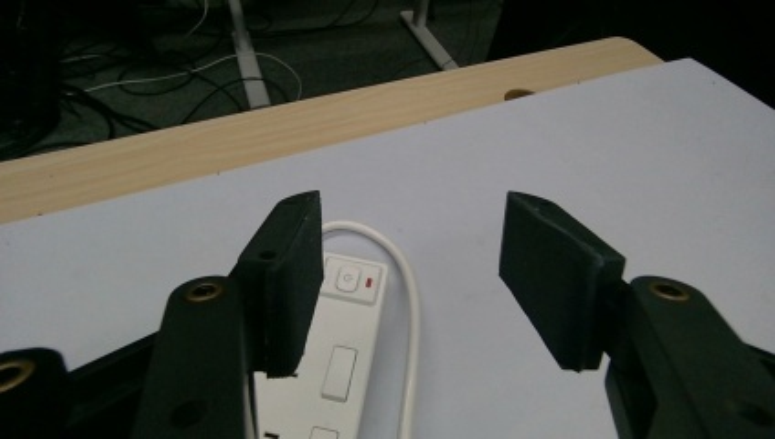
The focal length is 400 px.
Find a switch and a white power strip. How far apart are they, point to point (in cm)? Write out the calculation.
Switch: at (335, 392), depth: about 21.5 cm
White power strip: at (311, 403), depth: about 21.2 cm
Gap across the image: about 1.3 cm
Depth gap = 21.5 - 21.2 = 0.3 cm
Total distance = sqrt(gap across the image^2 + depth gap^2) = sqrt(1.3^2 + 0.3^2) = 1.3 cm
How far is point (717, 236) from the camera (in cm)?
32.4
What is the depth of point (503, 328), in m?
0.27
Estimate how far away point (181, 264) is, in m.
0.28
